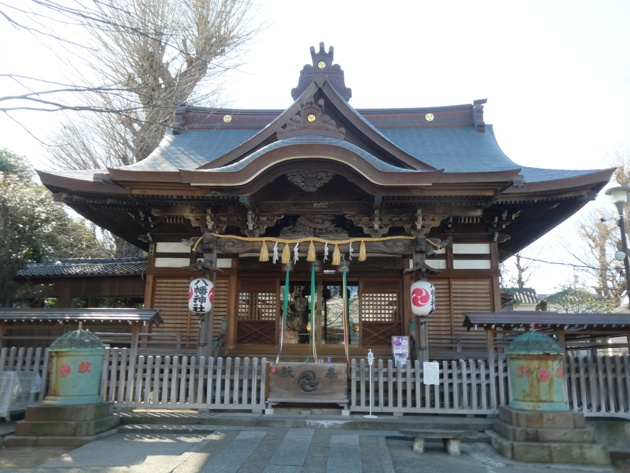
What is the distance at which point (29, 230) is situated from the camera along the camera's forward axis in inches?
529

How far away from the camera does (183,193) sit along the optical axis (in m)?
9.31

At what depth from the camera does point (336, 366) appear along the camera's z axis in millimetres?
8281

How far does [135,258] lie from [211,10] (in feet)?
31.0

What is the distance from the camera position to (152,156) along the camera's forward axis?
12703 millimetres

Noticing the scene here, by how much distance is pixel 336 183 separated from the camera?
10.1m

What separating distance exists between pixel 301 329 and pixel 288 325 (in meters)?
0.32

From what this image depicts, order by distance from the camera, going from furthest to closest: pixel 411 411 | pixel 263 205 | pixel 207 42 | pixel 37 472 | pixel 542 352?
pixel 207 42 > pixel 263 205 > pixel 411 411 > pixel 542 352 > pixel 37 472

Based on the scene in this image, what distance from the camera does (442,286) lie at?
439 inches

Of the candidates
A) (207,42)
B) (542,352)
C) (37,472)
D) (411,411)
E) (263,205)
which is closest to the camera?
(37,472)

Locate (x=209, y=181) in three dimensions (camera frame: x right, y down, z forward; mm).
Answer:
(-2057, -1074, 8992)

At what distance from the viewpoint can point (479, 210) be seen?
31.6 ft

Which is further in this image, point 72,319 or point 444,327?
point 444,327

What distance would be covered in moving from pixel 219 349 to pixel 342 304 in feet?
10.3

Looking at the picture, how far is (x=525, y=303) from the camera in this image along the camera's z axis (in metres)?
36.5

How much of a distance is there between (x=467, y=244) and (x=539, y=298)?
107 feet

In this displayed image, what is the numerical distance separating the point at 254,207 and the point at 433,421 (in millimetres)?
5332

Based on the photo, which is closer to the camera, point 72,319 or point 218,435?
point 218,435

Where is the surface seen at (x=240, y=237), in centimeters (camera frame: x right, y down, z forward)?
(-155, 2, 966)

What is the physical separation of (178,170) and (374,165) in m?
3.80

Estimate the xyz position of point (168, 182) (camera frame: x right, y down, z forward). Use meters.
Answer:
(-2.91, -1.07, 9.18)

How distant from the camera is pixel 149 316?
8.26m

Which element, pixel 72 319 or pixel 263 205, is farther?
pixel 263 205
